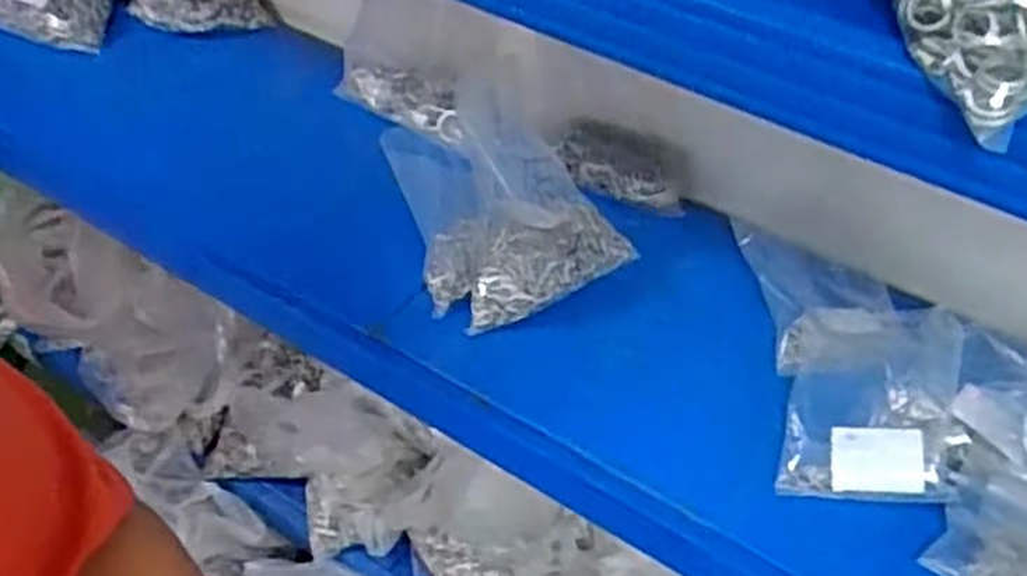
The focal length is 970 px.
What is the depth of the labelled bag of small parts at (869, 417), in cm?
90.7
